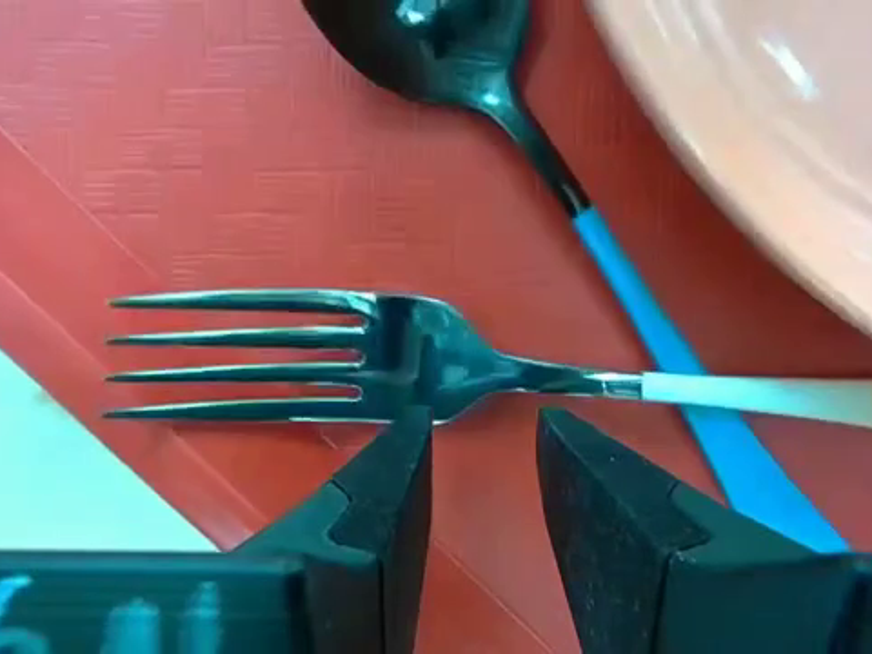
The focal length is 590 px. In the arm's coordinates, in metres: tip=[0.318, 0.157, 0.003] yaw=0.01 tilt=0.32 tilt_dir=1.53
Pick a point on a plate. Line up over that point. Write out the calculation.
Plate: at (831, 106)
Spot straight below the gripper: (485, 420)
Error right in the picture ≈ 0.069 m
Error up in the picture ≈ 0.063 m
Picture right, in the arm's axes = (cos(yaw), sin(yaw)) = (cos(0.01), sin(0.01)) = (1.000, 0.010)
Picture up, in the arm's axes = (-sin(yaw), cos(yaw)) = (-0.010, 1.000)
Move = error right × picture right + error up × picture up = 0.069 × (1.000, 0.010) + 0.063 × (-0.010, 1.000) = (0.068, 0.064) m
Goal = tip + move = (0.318, 0.157) + (0.068, 0.064) = (0.386, 0.221) m
Distance to move = √(0.068² + 0.064²) = 0.093 m
Lined up before moving (within 0.02 m)? 0.093 ≥ 0.02, so no
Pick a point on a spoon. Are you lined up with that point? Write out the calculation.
Spoon: at (436, 48)
Spot straight below the gripper: (485, 420)
Error right in the picture ≈ -0.010 m
Error up in the picture ≈ 0.073 m
Picture right, in the arm's axes = (cos(yaw), sin(yaw)) = (cos(0.01), sin(0.01)) = (1.000, 0.010)
Picture up, in the arm's axes = (-sin(yaw), cos(yaw)) = (-0.010, 1.000)
Move = error right × picture right + error up × picture up = -0.010 × (1.000, 0.010) + 0.073 × (-0.010, 1.000) = (-0.011, 0.073) m
Goal = tip + move = (0.318, 0.157) + (-0.011, 0.073) = (0.307, 0.230) m
Distance to move = √((-0.011)² + 0.073²) = 0.074 m
Lined up (within 0.02 m)? 0.074 ≥ 0.02, so no
